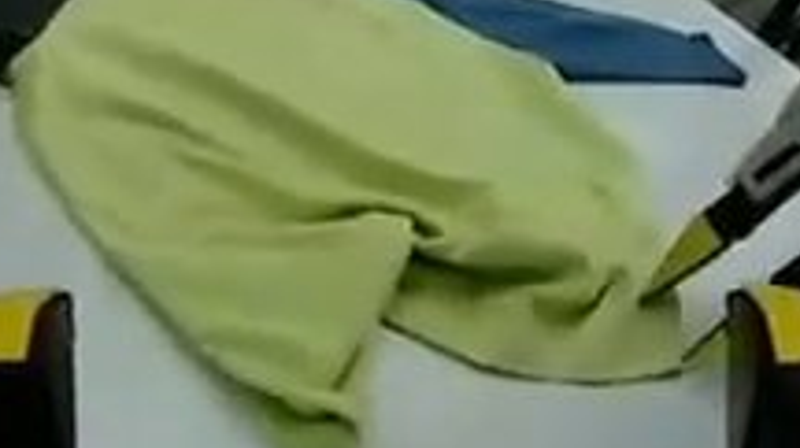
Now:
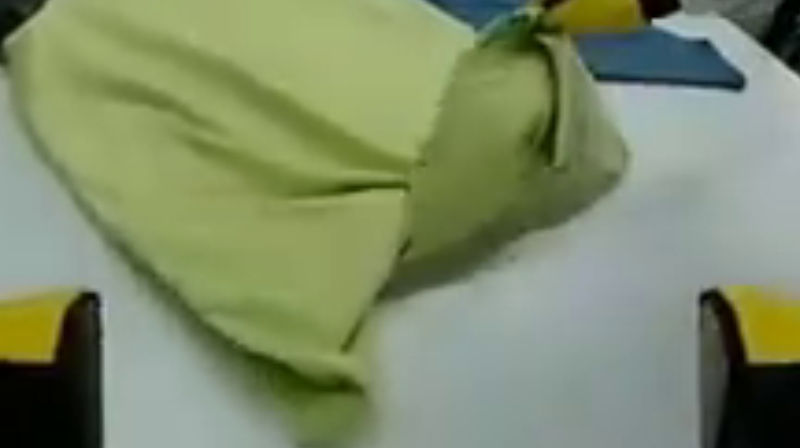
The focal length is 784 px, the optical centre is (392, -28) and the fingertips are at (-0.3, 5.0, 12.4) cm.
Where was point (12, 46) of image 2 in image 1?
[18, 68]
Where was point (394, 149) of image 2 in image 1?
[397, 162]
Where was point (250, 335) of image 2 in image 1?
[246, 367]
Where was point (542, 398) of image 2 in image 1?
[547, 413]
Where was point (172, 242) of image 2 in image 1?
[171, 268]
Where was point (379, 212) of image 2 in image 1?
[380, 236]
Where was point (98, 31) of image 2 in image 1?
[100, 51]
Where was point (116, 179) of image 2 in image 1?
[118, 203]
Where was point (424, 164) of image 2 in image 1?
[427, 178]
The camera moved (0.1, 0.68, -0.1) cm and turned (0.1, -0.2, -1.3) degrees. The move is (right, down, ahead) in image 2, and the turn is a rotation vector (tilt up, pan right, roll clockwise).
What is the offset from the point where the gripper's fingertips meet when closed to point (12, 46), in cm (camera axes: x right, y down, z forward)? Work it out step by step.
Match in image 1: (18, 68)
Lens distortion: too large to triangulate
Depth: about 30.9 cm
Right of the camera: about -16.4 cm
Down from the camera: about 3.2 cm
From the fingertips = (right, down, depth) - fingertips = (-16.4, 3.2, 30.9) - (-0.3, 5.0, 12.4) = (-16.1, -1.8, 18.5) cm
Would closing now pinch that exact spot? no
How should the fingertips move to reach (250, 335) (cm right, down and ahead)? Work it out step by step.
Match in image 1: (246, 367)
Lens distortion: too large to triangulate
Depth: about 23.2 cm
Right of the camera: about -4.6 cm
Down from the camera: about 11.8 cm
From the fingertips = (right, down, depth) - fingertips = (-4.6, 11.8, 23.2) - (-0.3, 5.0, 12.4) = (-4.3, 6.8, 10.8) cm
Would closing now pinch that exact spot? no
